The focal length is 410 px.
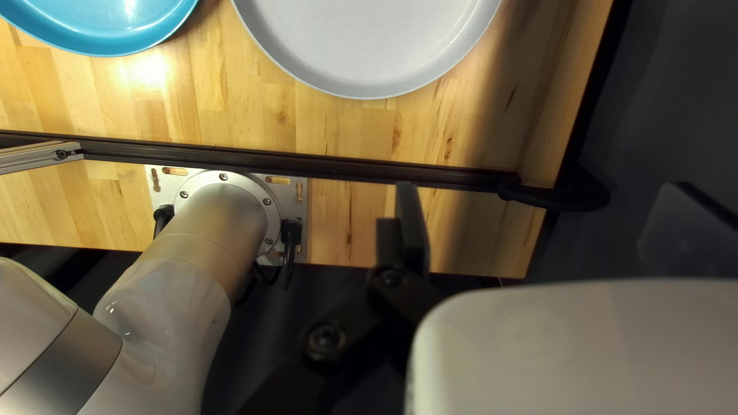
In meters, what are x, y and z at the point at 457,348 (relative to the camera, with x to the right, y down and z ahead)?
(0.015, 0.024, 0.069)

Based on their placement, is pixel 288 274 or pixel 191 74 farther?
pixel 288 274

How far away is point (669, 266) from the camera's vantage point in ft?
0.44

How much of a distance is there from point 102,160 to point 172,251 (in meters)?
0.19

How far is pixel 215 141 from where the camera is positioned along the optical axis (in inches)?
17.91

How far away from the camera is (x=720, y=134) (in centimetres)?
33.7

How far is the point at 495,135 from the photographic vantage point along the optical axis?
1.447 feet

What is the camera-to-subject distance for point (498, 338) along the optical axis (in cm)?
6.9

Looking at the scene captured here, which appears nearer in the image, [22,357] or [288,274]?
[22,357]

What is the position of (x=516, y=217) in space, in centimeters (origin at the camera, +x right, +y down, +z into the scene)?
(17.9, 1.4, 48.5)

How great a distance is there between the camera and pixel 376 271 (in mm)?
105

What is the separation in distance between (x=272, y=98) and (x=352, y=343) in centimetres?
37.8

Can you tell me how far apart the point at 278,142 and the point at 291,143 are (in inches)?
0.56

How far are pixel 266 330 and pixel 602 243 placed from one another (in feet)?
1.52

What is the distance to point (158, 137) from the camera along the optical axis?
455mm

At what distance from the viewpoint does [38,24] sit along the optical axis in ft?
1.28

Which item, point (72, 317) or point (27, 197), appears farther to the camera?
point (27, 197)

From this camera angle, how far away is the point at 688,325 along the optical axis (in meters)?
0.07

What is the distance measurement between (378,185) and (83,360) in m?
0.32

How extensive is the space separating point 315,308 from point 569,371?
23.21 inches

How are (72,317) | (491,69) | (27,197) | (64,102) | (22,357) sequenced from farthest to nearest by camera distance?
1. (27,197)
2. (64,102)
3. (491,69)
4. (72,317)
5. (22,357)

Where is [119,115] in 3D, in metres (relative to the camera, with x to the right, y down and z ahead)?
(-0.268, -0.097, 0.444)

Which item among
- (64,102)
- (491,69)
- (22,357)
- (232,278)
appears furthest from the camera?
(64,102)
